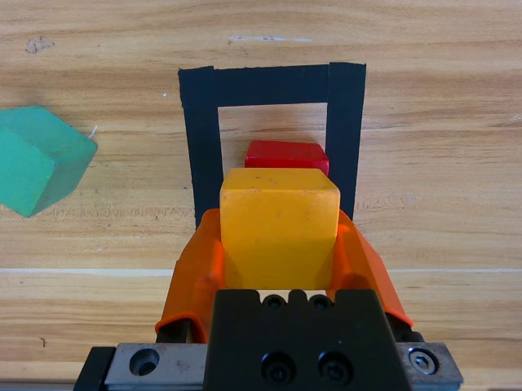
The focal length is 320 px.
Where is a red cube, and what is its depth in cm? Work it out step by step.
Location: (286, 154)
Edges: (247, 152), (328, 160)
Apparent size = √((328 - 247)² + (160 - 152)²) = 81 px
Real size ≈ 4.0 cm
Distance = focal length · real size / apparent size = 320 · 4.0 / 81 = 15.8 cm
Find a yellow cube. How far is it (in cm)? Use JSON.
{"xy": [279, 224], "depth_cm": 11.2}
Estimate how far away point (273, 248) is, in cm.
11.5
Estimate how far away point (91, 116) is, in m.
0.188
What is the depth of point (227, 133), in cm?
18.9
